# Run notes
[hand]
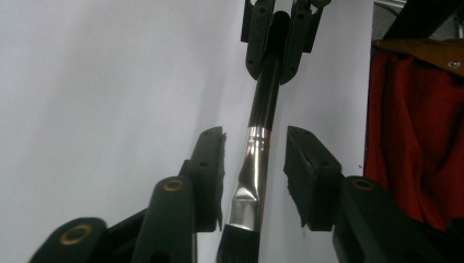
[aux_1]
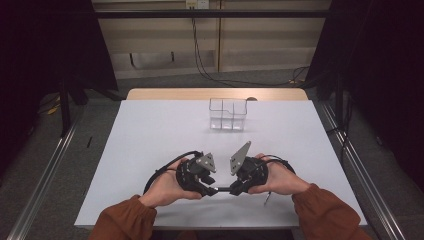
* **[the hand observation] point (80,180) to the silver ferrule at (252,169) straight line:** 123 mm
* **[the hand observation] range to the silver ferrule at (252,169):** 89 mm
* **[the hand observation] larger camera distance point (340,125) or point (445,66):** point (445,66)
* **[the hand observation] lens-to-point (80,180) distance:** 151 mm
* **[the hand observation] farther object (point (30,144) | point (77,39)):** point (77,39)
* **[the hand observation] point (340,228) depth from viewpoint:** 68 mm
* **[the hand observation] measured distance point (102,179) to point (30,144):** 54 mm
